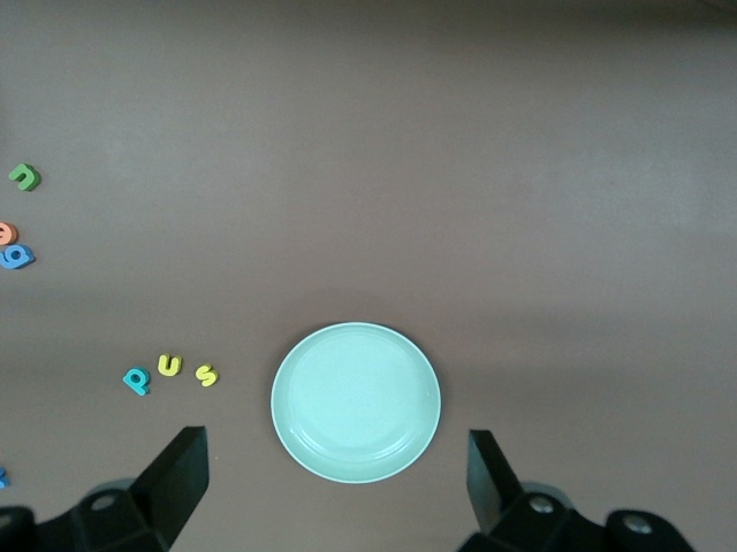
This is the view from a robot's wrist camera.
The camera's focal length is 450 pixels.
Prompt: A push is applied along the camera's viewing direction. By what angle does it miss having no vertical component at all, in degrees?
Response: 83

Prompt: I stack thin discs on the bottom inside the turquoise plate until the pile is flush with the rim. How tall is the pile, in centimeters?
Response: 2

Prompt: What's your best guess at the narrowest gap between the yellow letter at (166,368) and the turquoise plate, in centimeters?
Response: 11

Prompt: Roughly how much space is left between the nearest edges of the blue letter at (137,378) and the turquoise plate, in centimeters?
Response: 15

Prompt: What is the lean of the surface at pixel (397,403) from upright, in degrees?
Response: 86

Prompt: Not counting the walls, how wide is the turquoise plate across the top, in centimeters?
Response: 19

